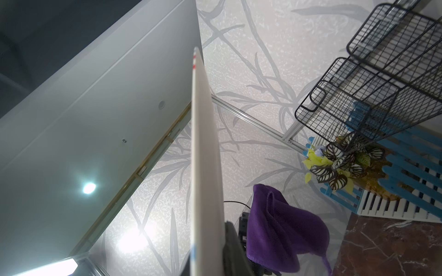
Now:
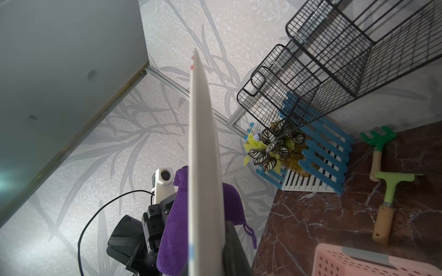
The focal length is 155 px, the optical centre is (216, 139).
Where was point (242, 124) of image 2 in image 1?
[300, 139]
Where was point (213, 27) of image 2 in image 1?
[266, 53]
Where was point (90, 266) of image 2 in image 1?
[165, 264]
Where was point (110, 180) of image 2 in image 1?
[179, 191]
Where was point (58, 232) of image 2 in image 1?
[143, 231]
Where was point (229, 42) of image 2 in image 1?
[283, 62]
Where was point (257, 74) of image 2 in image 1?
[316, 90]
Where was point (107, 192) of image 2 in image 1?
[176, 201]
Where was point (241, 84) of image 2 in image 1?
[296, 99]
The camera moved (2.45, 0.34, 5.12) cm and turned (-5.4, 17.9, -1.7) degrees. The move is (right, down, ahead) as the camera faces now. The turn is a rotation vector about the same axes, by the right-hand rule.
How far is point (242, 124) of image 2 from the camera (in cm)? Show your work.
In image 1: (300, 139)
Lens distortion: small
Without the rotation = (300, 139) rotated by (5.4, -17.9, 1.7) degrees = (245, 127)
Parallax in x = 245 − 242 = 3 px, too small to triangulate
Estimated depth ≈ 86.1 cm
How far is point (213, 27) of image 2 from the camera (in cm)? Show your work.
In image 1: (266, 53)
Lens distortion: small, but non-square pixels can throw off triangulation
Estimated depth ≈ 52.4 cm
